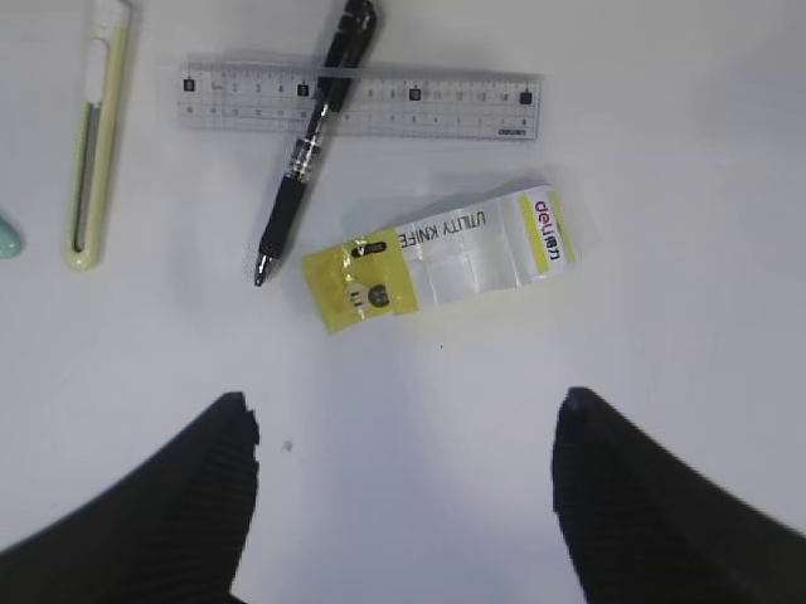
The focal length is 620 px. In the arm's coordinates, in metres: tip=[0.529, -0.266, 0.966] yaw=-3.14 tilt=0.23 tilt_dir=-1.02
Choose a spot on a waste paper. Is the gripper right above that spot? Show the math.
Waste paper: at (435, 257)
Where the gripper would land: (434, 258)
Gap right in the picture ≈ 0.000 m
Gap up in the picture ≈ 0.000 m
Picture right, in the arm's axes = (cos(yaw), sin(yaw)) = (cos(-3.14), sin(-3.14)) = (-1.000, -0.002)
Picture up, in the arm's axes = (-sin(yaw), cos(yaw)) = (0.002, -1.000)
Move = gap right × picture right + gap up × picture up = 0.000 × (-1.000, -0.002) + 0.000 × (0.002, -1.000) = (0.000, 0.000) m
Target = tip + move = (0.529, -0.266) + (0.000, 0.000) = (0.529, -0.266) m
Distance to move = √(0.000² + 0.000²) = 0.000 m
Lined up (within 0.02 m)? 0.000 < 0.02, so yes
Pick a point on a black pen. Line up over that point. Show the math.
Black pen: at (314, 140)
Where the gripper would land: (434, 258)
Gap right in the picture ≈ -0.057 m
Gap up in the picture ≈ 0.049 m
Picture right, in the arm's axes = (cos(yaw), sin(yaw)) = (cos(-3.14), sin(-3.14)) = (-1.000, -0.002)
Picture up, in the arm's axes = (-sin(yaw), cos(yaw)) = (0.002, -1.000)
Move = gap right × picture right + gap up × picture up = -0.057 × (-1.000, -0.002) + 0.049 × (0.002, -1.000) = (0.057, -0.049) m
Target = tip + move = (0.529, -0.266) + (0.057, -0.049) = (0.586, -0.315) m
Distance to move = √(0.057² + (-0.049)²) = 0.075 m
Already lined up (within 0.02 m)? 0.075 ≥ 0.02, so no
